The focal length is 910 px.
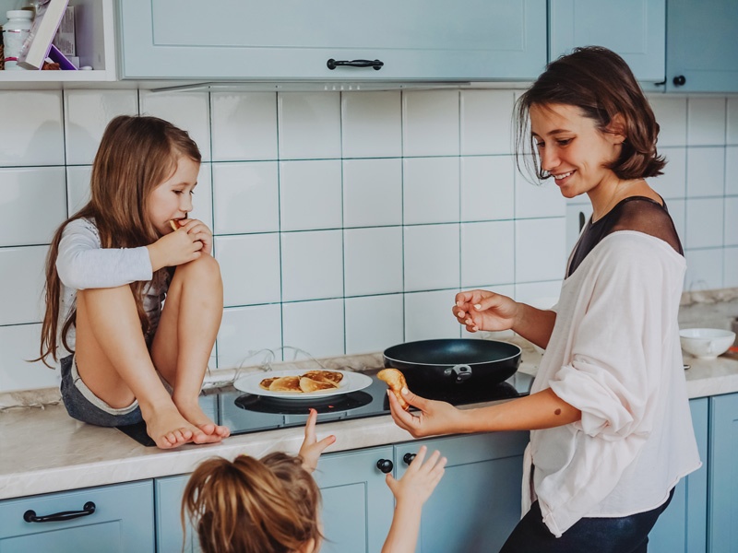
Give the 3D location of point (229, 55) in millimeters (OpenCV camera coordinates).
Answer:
(-279, -441, 1815)

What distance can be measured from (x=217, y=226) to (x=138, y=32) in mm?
586

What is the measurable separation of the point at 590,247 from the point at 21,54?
1172 millimetres

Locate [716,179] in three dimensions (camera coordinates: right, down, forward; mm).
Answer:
(1138, -319, 2982)

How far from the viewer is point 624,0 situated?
223 cm

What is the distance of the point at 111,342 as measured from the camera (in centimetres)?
170

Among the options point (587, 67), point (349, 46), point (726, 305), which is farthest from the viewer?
point (726, 305)

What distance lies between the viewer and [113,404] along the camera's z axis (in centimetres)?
181

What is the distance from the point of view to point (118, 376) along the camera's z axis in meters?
1.81

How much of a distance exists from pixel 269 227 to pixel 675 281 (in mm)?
1078

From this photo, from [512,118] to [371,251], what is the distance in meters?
0.50

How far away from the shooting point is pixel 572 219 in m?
2.73

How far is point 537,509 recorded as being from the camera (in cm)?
169

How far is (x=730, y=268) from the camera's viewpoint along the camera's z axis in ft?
9.99

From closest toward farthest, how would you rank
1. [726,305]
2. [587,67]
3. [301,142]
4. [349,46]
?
1. [587,67]
2. [349,46]
3. [301,142]
4. [726,305]

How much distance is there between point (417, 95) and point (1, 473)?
4.55ft

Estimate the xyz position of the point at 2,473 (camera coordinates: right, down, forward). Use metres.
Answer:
(-0.63, 0.34, 1.56)

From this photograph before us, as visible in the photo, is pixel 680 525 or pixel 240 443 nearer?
pixel 240 443

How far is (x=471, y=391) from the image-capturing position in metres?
2.04

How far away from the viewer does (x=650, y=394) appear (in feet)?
5.01

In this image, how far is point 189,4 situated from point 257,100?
460 mm

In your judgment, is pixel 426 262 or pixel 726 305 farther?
pixel 726 305

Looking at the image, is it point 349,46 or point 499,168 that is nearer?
point 349,46
